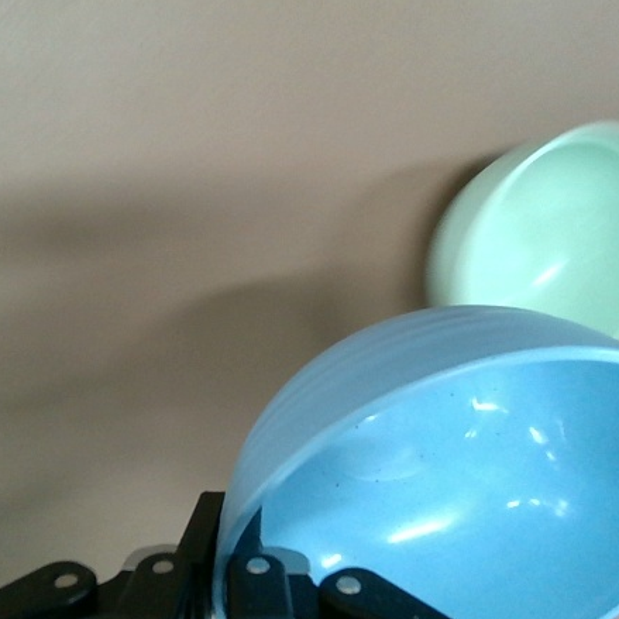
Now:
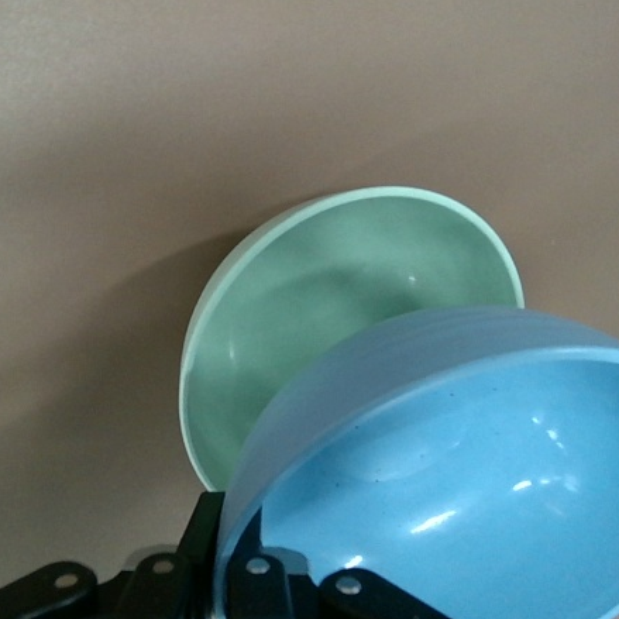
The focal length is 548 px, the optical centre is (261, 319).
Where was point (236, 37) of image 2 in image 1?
[513, 29]
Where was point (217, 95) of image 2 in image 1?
[490, 63]
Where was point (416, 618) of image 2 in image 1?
on the gripper
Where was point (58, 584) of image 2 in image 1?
on the gripper
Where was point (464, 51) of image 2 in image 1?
out of view
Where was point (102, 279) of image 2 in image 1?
[380, 167]
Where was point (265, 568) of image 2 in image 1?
on the gripper
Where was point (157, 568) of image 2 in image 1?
on the gripper
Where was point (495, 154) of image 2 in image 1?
out of view
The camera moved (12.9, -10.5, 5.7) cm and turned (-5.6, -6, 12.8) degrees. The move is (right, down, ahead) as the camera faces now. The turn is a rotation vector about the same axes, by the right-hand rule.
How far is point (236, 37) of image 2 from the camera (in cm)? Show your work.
In image 1: (513, 29)
Lens distortion: small
Without the rotation = (513, 29) rotated by (5.6, 6, -12.8) degrees = (518, -124)
Disparity in x = 518 − 236 = 282 px
Pixels from centre = 518 − 261 = 257 px
Depth = (focal length × move right − pixels from centre × move ahead) / disparity = (548 × 12.9 − 257 × 5.7) / 282 = (7069.2 − 1464.9) / 282 = 5604.3 / 282 = 19.9 cm
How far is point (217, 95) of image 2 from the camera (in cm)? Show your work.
In image 1: (490, 63)
Lens distortion: small
Without the rotation = (490, 63) rotated by (5.6, 6, -12.8) degrees = (499, -77)
Disparity in x = 499 − 217 = 282 px
Pixels from centre = 499 − 261 = 238 px
Depth = (focal length × move right − pixels from centre × move ahead) / disparity = (548 × 12.9 − 238 × 5.7) / 282 = (7069.2 − 1356.6) / 282 = 5712.6 / 282 = 20.3 cm
